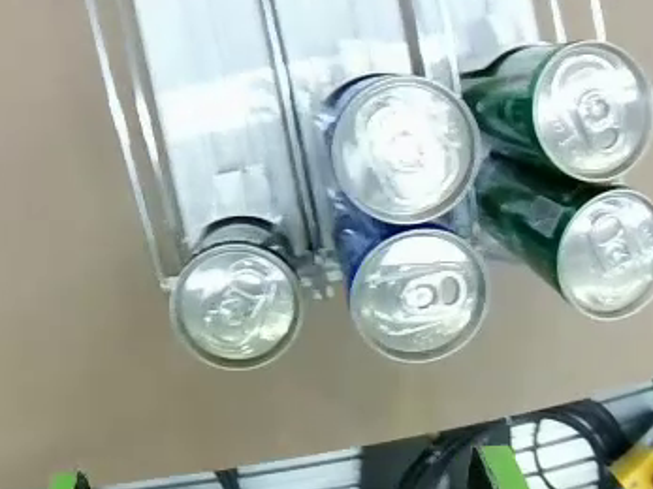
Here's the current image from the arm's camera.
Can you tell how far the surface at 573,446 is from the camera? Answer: 601mm
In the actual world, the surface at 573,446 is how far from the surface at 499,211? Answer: 377mm
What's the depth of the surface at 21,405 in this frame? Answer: 398mm
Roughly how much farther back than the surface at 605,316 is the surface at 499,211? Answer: 69mm
